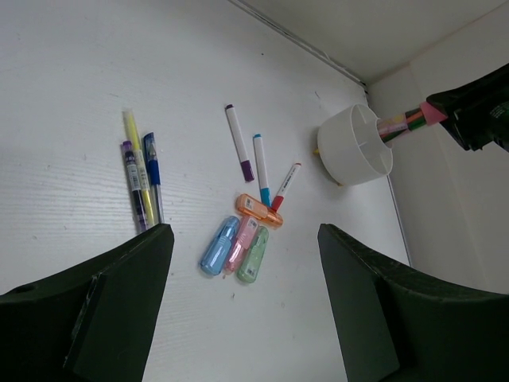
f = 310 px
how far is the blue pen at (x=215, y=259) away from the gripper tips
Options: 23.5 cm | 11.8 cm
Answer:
23.5 cm
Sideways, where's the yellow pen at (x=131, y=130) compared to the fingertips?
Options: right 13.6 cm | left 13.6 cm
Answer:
left 13.6 cm
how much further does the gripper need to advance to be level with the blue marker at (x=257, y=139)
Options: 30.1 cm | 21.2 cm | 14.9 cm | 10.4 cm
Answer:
30.1 cm
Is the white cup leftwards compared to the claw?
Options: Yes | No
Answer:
No
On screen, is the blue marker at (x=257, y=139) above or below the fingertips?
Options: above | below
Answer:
above
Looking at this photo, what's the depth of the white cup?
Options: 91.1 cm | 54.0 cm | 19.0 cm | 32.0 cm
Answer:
54.0 cm
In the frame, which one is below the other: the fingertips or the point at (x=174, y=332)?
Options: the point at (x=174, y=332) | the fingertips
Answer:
the point at (x=174, y=332)
